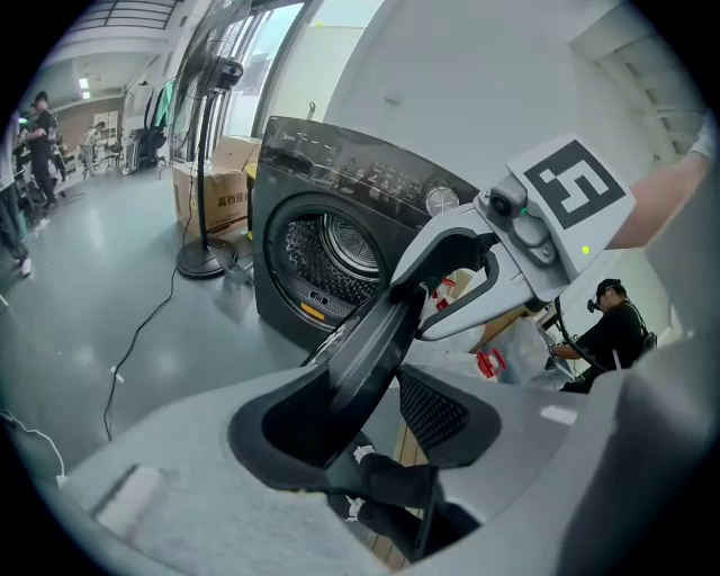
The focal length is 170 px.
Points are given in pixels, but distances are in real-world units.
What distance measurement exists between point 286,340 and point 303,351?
0.339 ft

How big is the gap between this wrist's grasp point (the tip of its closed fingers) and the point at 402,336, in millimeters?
31

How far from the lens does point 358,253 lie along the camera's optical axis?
622 mm

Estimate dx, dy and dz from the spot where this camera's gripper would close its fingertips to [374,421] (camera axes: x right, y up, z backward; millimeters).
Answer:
(49, -577, -552)

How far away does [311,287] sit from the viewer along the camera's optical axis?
2.057ft

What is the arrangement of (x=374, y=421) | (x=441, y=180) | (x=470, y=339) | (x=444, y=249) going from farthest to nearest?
(x=470, y=339) → (x=374, y=421) → (x=441, y=180) → (x=444, y=249)

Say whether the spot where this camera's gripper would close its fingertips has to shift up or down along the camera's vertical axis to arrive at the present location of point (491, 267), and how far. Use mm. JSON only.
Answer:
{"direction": "up", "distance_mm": 68}

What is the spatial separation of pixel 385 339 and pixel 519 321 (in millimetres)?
1615

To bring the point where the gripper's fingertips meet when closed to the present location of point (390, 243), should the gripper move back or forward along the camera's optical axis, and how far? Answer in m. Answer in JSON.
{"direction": "forward", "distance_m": 0.270}

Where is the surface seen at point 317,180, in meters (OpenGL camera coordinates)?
(-0.101, 0.240, -0.348)

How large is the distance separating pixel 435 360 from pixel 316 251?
0.64 m

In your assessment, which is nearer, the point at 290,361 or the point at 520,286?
the point at 520,286

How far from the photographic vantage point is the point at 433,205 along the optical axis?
293 millimetres

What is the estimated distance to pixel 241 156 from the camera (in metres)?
0.94

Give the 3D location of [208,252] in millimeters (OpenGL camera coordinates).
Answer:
(-1007, 215, -888)

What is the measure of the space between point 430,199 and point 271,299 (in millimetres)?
675

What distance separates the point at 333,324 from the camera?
2.026ft

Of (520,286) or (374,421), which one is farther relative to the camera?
(374,421)

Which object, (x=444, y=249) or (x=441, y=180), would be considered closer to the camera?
(x=444, y=249)

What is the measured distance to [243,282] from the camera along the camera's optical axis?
90.3 cm

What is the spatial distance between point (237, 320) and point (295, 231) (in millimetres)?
575

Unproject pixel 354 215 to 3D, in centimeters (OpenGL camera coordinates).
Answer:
(-1.6, 15.9, -37.1)

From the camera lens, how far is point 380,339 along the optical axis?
0.12 metres

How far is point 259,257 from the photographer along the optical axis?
0.57 metres

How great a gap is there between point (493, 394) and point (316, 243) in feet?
2.07

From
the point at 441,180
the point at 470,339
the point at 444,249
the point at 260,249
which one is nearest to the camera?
the point at 444,249

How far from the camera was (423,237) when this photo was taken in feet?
0.52
